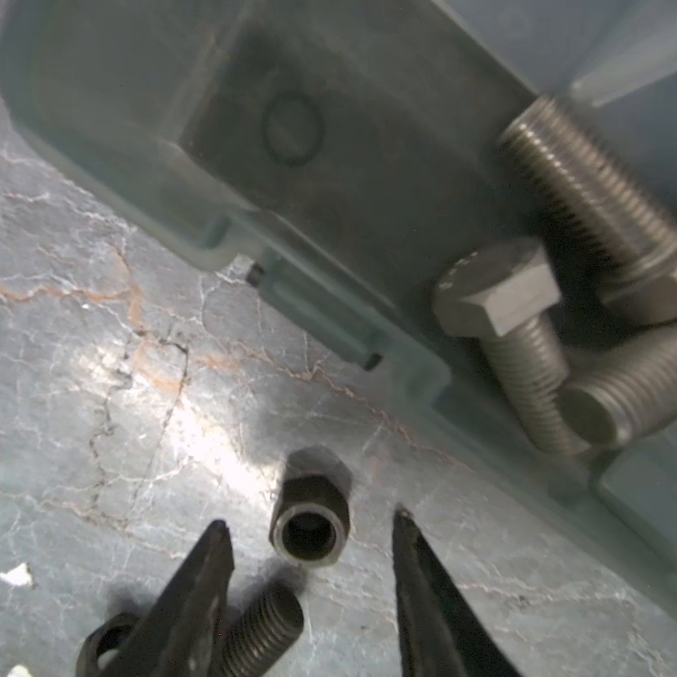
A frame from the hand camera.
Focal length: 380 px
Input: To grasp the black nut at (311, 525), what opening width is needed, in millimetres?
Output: Around 21 millimeters across.
